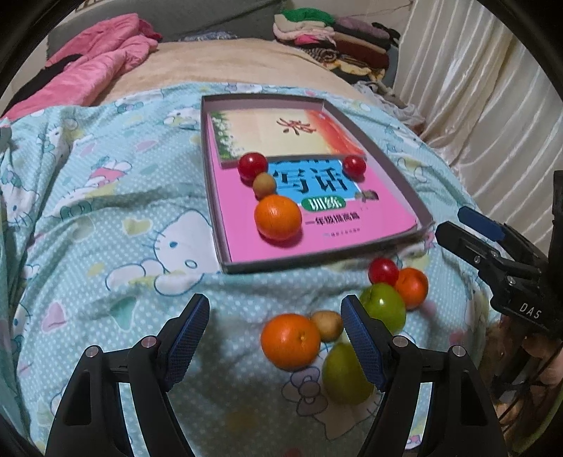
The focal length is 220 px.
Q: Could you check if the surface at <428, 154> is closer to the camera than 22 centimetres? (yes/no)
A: no
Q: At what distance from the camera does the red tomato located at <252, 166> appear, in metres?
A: 0.202 metres
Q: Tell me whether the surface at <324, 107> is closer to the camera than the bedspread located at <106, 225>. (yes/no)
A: no
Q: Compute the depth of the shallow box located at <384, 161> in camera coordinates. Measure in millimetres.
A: 258 millimetres
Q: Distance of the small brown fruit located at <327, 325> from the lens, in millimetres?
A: 148 millimetres
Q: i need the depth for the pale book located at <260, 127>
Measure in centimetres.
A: 27.2 centimetres
